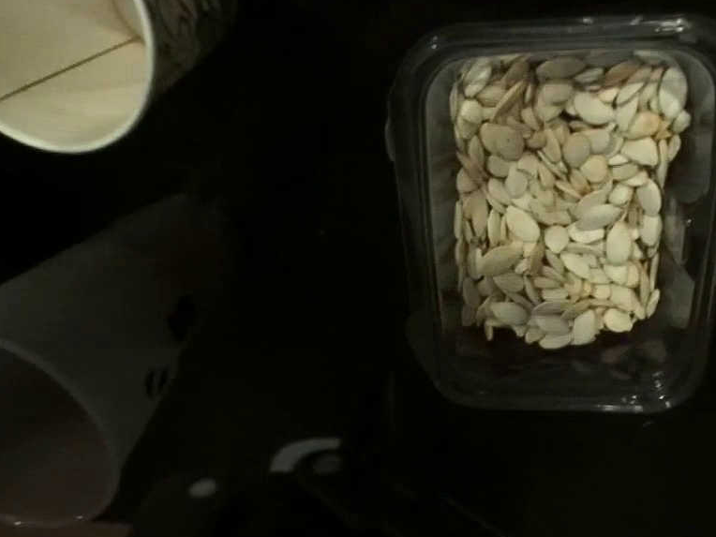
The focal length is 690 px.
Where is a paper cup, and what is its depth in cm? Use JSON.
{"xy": [13, 388], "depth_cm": 31.0}
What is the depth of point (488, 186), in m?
0.343
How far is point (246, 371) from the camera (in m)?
0.459
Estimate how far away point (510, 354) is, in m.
0.383
